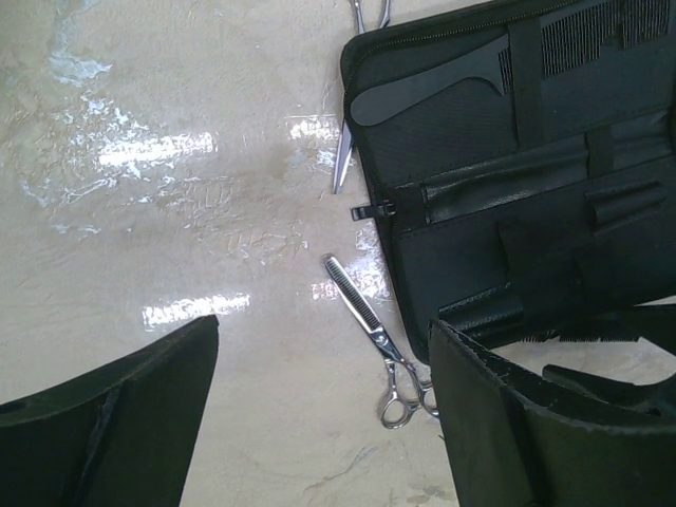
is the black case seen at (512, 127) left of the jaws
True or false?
False.

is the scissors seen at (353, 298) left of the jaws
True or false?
False.

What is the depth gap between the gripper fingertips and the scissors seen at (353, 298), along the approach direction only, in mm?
About 88 mm.

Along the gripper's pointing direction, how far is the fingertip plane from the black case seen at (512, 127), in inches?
Estimated 6.0 in.

